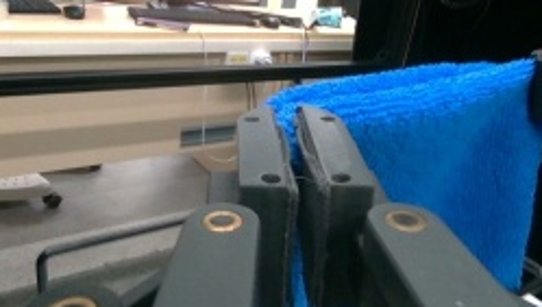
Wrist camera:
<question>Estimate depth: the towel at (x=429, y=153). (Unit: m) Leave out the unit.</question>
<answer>0.16</answer>
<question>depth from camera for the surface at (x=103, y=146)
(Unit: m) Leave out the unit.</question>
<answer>1.39</answer>
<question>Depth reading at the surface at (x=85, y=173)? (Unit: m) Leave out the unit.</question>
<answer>1.96</answer>
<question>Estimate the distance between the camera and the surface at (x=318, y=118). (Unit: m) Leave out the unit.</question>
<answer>0.10</answer>
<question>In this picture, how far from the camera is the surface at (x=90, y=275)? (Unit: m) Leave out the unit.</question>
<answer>1.44</answer>
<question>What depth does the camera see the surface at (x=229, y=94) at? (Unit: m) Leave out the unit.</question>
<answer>1.56</answer>
